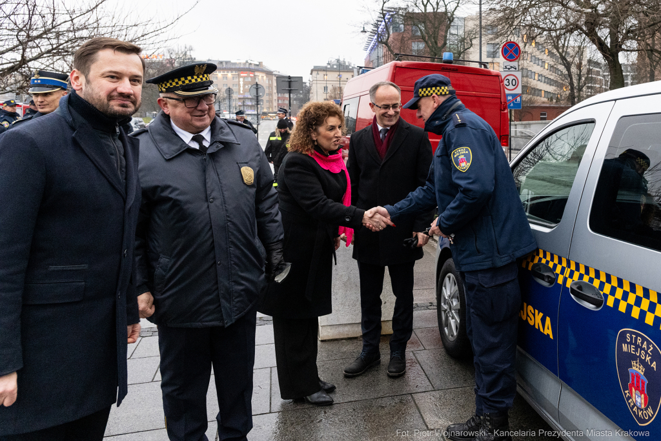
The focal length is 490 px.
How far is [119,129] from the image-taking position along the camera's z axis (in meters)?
1.96

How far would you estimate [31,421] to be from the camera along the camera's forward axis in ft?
5.30

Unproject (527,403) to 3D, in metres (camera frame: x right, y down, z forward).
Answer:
(1.22, 1.13, 3.07)

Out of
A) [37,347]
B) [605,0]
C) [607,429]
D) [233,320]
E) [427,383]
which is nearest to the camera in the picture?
[37,347]

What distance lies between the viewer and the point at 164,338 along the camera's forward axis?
2314 mm

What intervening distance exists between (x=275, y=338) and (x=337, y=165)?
1.17 metres

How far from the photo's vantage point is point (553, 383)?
232 cm

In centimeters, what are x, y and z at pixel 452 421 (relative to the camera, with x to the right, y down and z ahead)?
(72, 118, 290)

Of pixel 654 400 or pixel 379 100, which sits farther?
pixel 379 100

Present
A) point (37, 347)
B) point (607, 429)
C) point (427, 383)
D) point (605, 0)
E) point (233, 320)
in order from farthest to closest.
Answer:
point (605, 0) → point (427, 383) → point (233, 320) → point (607, 429) → point (37, 347)

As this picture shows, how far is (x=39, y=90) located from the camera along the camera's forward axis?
4418 millimetres

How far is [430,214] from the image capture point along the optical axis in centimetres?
344

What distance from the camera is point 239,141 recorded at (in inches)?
95.4

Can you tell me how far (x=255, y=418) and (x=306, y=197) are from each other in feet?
4.52

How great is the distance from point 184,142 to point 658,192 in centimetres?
194

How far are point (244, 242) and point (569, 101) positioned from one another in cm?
3886

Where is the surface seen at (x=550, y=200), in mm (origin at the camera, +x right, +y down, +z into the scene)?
(1147, -104, 2574)

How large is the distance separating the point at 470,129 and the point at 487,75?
6.06m

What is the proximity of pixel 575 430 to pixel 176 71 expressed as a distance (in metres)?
2.31

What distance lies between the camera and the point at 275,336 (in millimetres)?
3115

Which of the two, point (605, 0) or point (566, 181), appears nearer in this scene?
point (566, 181)

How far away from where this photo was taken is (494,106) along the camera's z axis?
8.12 meters
